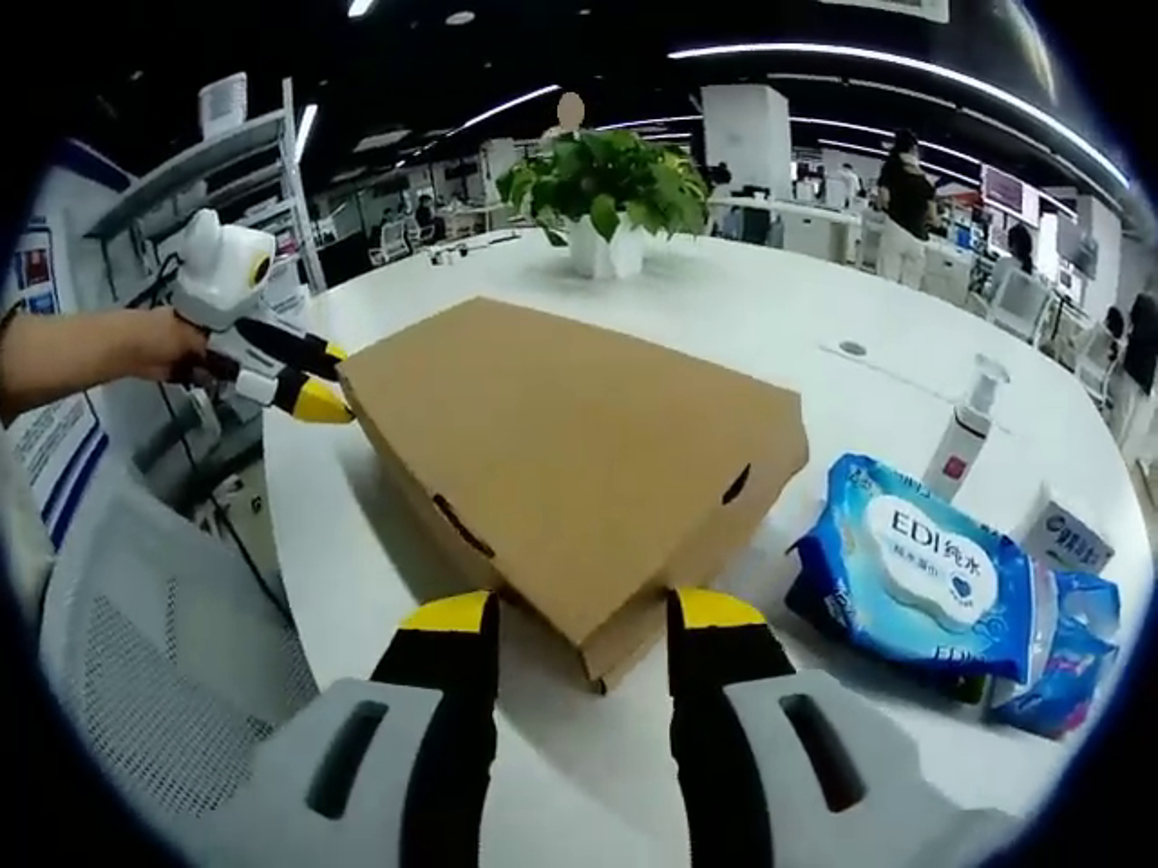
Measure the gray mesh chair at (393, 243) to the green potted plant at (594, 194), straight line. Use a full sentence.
The gray mesh chair at (393, 243) and the green potted plant at (594, 194) sit about 5377 mm from each other.
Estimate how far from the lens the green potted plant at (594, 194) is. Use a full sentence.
Seen from the camera, the green potted plant at (594, 194) lies at a depth of 531 mm.
